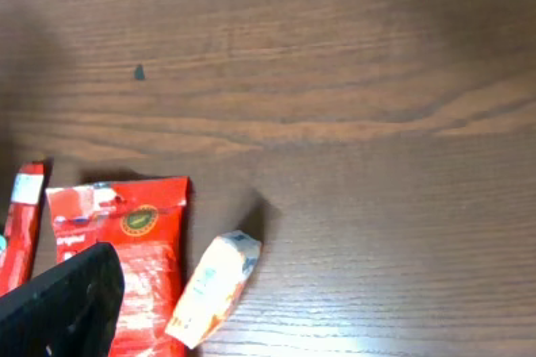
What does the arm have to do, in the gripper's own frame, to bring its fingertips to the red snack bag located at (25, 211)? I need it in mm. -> 270 mm left / 165 mm down / 238 mm forward
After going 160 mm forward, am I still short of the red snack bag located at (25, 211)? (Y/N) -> Y
